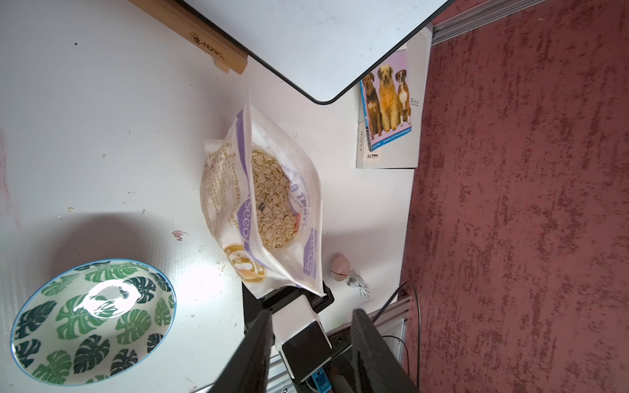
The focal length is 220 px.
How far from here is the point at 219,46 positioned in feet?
0.814

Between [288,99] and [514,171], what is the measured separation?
0.526 m

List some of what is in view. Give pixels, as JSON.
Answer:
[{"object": "oats", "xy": [272, 200]}]

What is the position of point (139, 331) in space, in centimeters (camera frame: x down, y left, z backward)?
(15.2, 20.6, -26.3)

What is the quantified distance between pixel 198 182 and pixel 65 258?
0.152m

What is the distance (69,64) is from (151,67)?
70 millimetres

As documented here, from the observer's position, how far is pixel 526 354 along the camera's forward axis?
1.567 ft

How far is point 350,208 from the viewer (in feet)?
1.605

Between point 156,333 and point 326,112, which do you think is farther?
point 326,112

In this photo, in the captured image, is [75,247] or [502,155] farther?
[502,155]

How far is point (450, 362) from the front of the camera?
599 mm

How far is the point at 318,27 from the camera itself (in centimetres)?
24.7

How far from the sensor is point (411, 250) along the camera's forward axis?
693 millimetres

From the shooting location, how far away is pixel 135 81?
254mm

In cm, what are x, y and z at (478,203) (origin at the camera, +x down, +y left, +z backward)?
(1.9, -41.9, -55.4)

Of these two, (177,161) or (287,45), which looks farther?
(177,161)

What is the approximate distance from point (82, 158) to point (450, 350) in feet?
2.760

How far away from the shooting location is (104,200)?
0.251 metres
